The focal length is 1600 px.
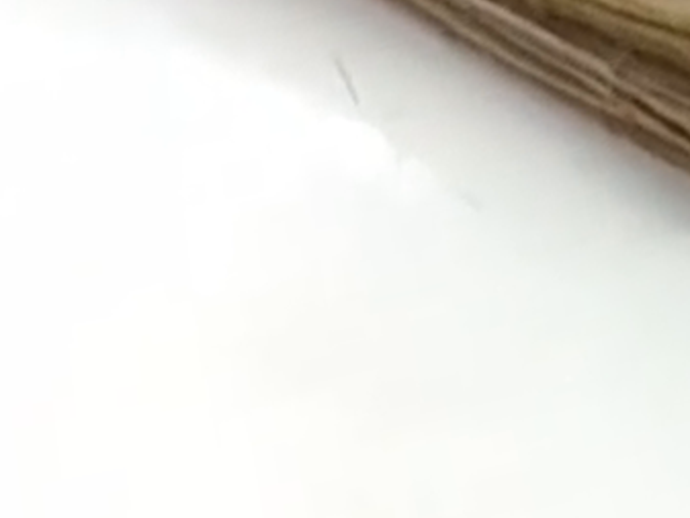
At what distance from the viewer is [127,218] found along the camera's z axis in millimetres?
420

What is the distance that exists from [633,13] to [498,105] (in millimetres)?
42

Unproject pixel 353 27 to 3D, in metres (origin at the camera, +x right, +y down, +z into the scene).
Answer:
(0.002, -0.062, 0.431)

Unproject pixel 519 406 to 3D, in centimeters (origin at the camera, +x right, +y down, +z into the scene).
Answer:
(4.2, 3.6, 40.2)

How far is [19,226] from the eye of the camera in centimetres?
42.3

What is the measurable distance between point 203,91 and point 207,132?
13mm

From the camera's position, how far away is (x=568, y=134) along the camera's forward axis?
0.415 metres

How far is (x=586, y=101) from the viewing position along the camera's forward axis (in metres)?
0.413

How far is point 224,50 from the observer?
1.414 ft

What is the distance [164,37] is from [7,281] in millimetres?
80

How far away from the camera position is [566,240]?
0.401 meters

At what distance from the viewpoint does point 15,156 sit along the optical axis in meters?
0.426

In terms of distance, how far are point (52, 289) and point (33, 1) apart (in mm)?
83

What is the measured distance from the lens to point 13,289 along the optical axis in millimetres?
418

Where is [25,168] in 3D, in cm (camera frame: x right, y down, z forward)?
(-8.6, -2.4, 42.6)

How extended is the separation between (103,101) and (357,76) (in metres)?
0.070

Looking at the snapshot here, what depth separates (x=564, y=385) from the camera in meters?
0.401

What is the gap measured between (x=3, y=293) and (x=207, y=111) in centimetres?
7.2
